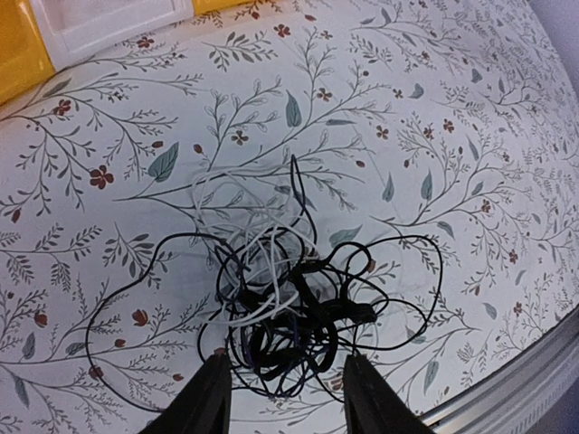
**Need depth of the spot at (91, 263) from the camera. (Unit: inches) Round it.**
7 in

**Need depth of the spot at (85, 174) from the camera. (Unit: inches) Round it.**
8 in

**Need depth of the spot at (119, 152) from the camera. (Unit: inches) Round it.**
8 in

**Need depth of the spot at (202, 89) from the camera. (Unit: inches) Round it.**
9 in

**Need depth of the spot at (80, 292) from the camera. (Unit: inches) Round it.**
7 in

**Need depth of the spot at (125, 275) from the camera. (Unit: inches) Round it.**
8 in

